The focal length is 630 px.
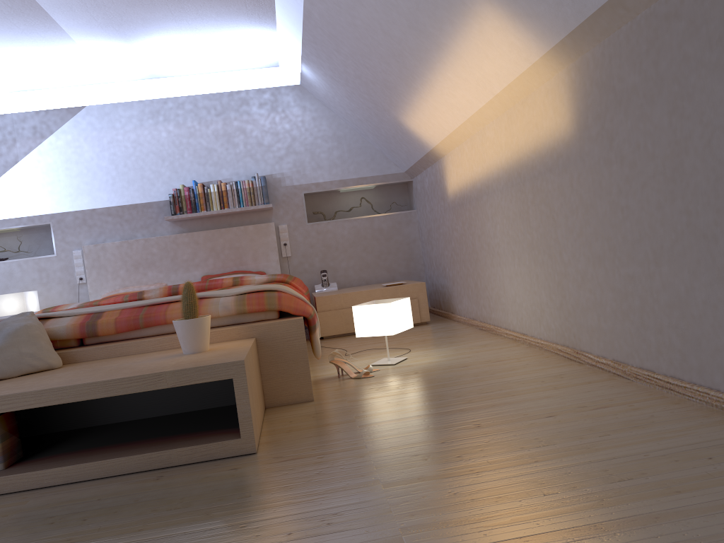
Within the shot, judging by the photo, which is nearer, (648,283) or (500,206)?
(648,283)

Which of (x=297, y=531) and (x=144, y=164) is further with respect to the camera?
(x=144, y=164)

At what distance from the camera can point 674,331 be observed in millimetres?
2048

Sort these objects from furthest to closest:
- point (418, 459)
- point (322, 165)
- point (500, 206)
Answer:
1. point (322, 165)
2. point (500, 206)
3. point (418, 459)

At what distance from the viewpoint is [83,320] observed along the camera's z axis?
2700mm

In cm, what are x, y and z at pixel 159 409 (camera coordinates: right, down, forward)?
(-81, 55, 252)

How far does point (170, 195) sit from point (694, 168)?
4371mm

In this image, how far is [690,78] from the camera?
71.2 inches

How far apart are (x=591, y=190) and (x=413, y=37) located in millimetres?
1355

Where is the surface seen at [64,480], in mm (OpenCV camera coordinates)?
(-926, 650, 1952)

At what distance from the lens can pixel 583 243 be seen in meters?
2.60

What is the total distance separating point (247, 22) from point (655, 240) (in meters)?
3.50

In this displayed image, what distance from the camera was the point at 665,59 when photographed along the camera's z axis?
6.26ft

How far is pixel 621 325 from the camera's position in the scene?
2384mm

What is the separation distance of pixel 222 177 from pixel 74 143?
129 centimetres

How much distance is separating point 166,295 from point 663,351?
11.0ft

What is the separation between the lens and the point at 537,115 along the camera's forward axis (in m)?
2.88

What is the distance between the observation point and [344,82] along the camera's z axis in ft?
15.5

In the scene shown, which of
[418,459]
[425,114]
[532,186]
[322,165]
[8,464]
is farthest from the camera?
[322,165]

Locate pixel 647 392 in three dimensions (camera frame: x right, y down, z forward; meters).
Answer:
(0.97, 0.41, 2.13)

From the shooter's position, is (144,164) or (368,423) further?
(144,164)

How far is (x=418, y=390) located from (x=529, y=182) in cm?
120

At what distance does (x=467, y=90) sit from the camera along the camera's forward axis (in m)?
3.36
